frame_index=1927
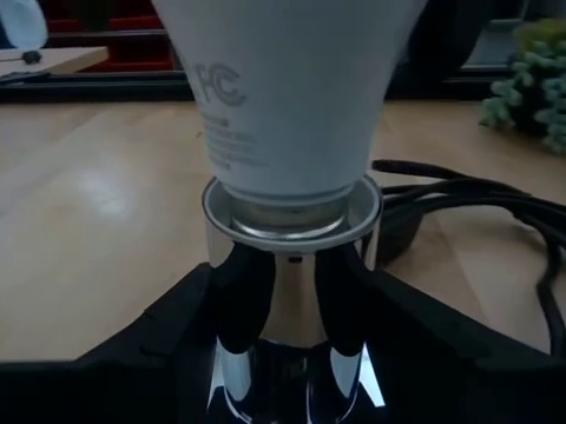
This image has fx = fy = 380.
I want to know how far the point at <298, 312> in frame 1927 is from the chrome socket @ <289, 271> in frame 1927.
0.011 metres
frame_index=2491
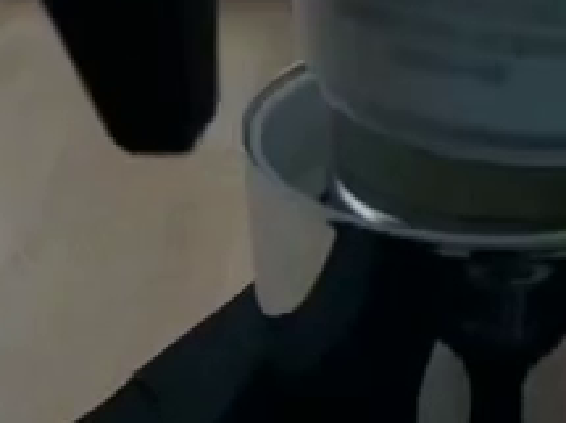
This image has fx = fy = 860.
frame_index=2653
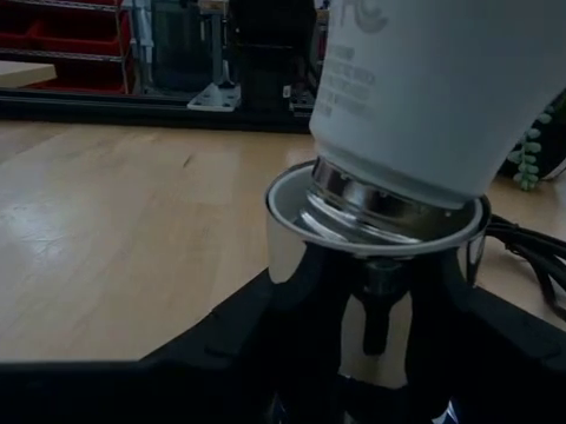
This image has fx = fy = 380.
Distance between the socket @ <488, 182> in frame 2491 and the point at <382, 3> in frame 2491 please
0.018 metres
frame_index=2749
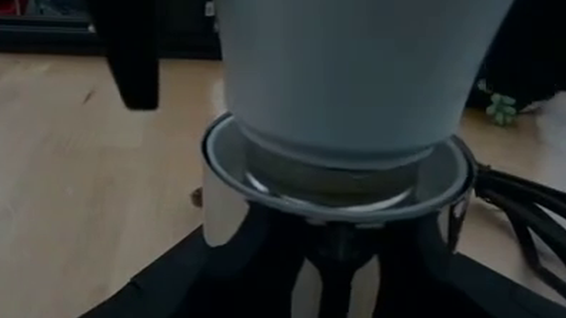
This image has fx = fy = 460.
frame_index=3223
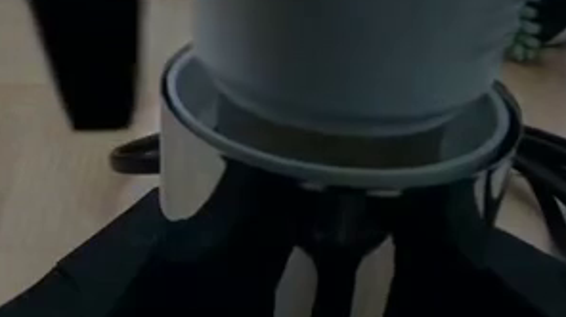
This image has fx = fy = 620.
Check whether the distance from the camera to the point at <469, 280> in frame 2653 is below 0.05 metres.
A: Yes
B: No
B
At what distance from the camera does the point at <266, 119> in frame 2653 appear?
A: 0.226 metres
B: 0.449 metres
B
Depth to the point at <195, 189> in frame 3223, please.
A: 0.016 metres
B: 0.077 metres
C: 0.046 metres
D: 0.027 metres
B
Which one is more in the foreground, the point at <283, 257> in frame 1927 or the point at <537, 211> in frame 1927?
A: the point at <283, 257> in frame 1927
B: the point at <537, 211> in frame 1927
A
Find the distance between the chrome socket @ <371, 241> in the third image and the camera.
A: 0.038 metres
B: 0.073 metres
B
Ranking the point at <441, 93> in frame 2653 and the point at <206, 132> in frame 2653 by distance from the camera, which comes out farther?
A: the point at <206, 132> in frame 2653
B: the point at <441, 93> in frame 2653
A
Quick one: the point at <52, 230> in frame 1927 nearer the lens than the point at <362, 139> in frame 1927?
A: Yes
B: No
B
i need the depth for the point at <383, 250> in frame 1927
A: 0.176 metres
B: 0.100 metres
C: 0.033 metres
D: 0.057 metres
A
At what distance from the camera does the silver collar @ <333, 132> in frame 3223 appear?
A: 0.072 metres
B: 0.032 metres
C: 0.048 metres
A
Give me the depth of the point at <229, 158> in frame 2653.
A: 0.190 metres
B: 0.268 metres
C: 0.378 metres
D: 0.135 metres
C
